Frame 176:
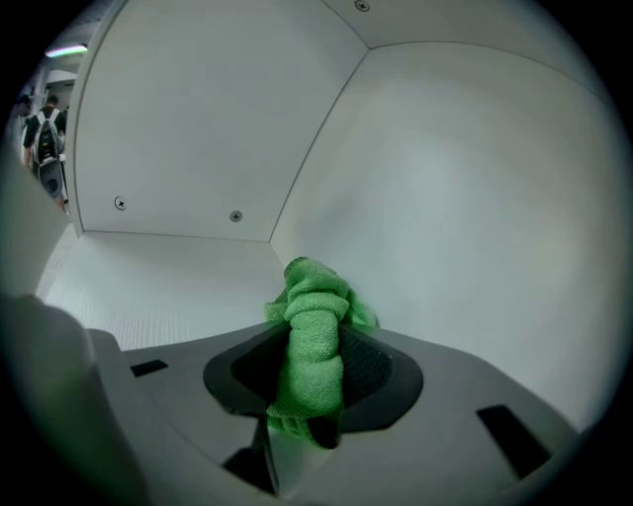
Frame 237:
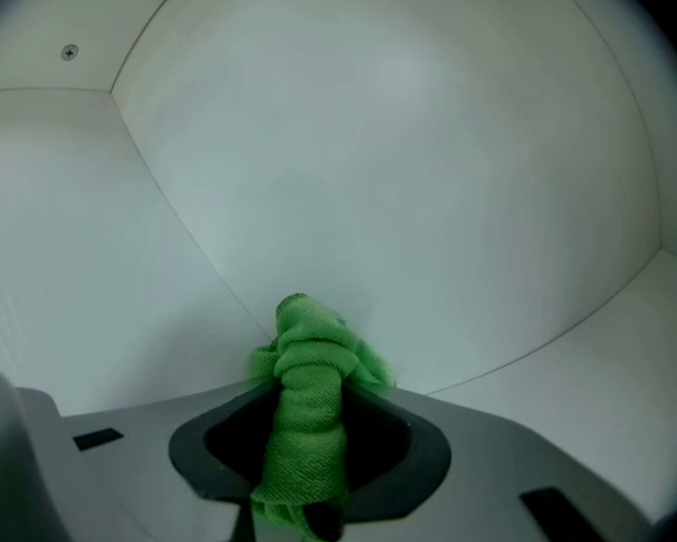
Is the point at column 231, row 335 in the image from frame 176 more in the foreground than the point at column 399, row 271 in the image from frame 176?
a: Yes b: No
a

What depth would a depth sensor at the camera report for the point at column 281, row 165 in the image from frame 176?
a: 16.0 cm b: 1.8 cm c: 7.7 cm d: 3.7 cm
a

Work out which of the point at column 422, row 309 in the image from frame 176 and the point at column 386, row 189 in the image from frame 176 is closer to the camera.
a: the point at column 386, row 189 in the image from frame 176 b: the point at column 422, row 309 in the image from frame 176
b

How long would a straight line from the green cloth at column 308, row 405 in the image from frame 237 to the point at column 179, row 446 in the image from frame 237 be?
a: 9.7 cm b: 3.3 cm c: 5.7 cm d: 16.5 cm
c

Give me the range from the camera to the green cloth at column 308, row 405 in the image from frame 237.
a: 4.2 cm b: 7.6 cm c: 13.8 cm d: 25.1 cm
b

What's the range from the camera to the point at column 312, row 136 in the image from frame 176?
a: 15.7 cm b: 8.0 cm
a

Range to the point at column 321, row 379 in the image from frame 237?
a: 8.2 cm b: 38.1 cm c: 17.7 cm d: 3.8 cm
a

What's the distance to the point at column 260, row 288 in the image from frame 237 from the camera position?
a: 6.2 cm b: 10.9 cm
b

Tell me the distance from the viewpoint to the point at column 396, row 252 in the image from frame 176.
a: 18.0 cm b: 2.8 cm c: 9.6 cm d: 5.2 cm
c

